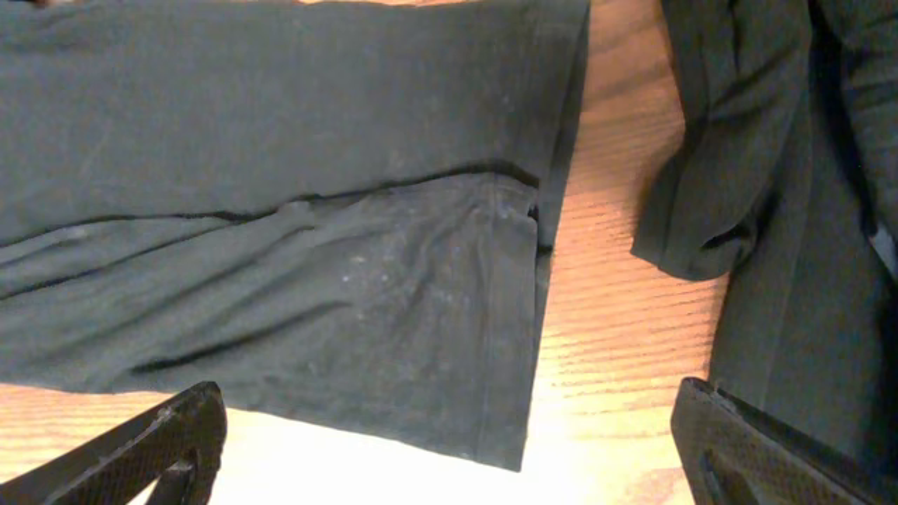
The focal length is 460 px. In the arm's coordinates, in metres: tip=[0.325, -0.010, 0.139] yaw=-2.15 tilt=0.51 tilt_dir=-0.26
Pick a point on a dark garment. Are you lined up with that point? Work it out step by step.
Dark garment: pixel (285, 163)
Where the gripper would land: (495, 331)
Error right in the image ≈ -0.123 m
Error up in the image ≈ 0.095 m
Image right, in the arm's axes = (cos(yaw), sin(yaw)) = (cos(-2.15), sin(-2.15)) = (-0.547, -0.837)
Image up, in the arm's axes = (-sin(yaw), cos(yaw)) = (0.837, -0.547)
Move = error right × image right + error up × image up = -0.123 × (-0.547, -0.837) + 0.095 × (0.837, -0.547) = (0.147, 0.051) m
Target = tip + move = (0.325, -0.010) + (0.147, 0.051) = (0.472, 0.041) m
Distance to move = √(0.147² + 0.051²) = 0.156 m
Lined up (within 0.02 m)? 0.156 ≥ 0.02, so no
